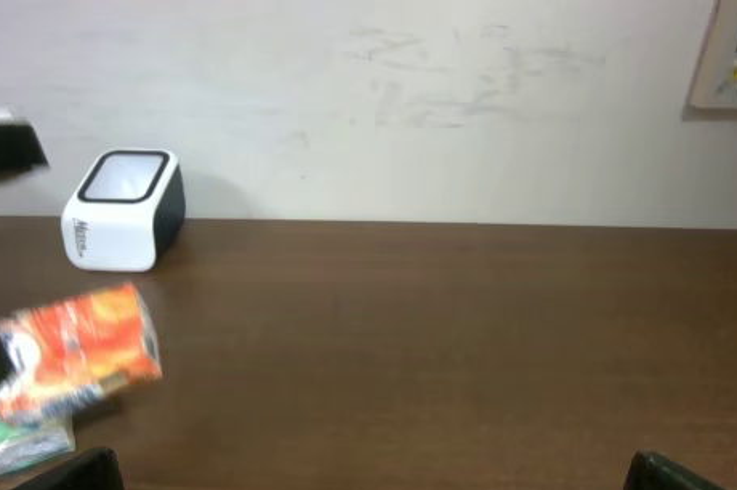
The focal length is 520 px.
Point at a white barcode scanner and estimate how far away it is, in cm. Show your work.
Pixel: (124, 215)
Opposite edges: (64, 209), (183, 209)
Size in pixels = 183 - 64 = 119 px
Physical size ≈ 11.5 cm
Depth = focal length · physical size / size in pixels = 520 · 11.5 / 119 = 50.3 cm
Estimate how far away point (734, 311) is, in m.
0.466
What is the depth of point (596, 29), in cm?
52.2
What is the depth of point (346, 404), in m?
0.354
